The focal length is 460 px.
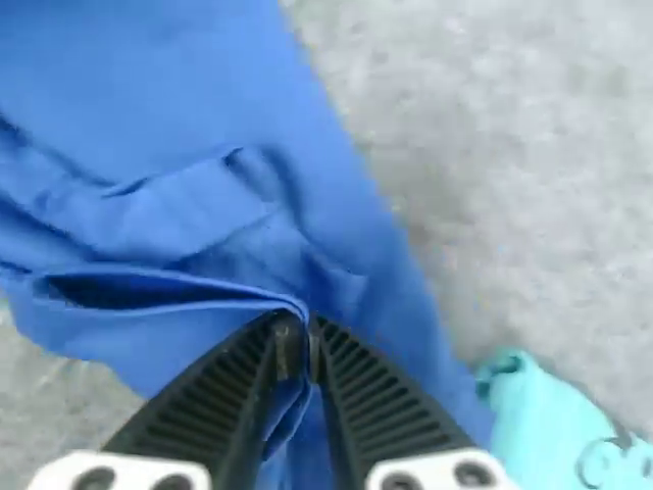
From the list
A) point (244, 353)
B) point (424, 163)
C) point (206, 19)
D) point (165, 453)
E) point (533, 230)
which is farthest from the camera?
point (533, 230)

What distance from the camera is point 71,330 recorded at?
0.446ft

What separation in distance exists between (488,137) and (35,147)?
0.583 ft

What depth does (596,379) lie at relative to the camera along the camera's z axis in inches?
9.95

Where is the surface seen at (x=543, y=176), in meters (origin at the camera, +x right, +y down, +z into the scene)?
(0.102, -0.034, 0.227)

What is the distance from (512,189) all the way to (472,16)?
7.9 centimetres

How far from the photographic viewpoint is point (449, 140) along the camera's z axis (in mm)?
204

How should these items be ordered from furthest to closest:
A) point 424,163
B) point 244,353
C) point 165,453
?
point 424,163, point 244,353, point 165,453

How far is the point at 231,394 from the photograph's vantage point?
0.307 ft

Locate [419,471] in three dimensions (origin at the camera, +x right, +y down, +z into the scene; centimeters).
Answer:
(1.3, 3.6, 7.4)

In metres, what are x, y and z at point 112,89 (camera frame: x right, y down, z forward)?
(-0.071, -0.049, 0.146)

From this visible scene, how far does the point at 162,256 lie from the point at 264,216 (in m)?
0.036

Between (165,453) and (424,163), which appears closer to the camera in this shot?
(165,453)

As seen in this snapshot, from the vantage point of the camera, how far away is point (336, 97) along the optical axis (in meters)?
0.183

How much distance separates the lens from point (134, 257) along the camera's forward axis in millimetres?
144

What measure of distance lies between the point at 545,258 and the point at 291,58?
0.156m

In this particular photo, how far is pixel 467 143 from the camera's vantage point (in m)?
0.208

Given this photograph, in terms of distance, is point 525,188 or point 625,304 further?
point 625,304

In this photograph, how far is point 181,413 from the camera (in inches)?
3.39

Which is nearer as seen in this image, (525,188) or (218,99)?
(218,99)

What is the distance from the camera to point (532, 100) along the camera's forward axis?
0.723 feet

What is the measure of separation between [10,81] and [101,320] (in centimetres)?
7.5

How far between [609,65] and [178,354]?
24.8cm
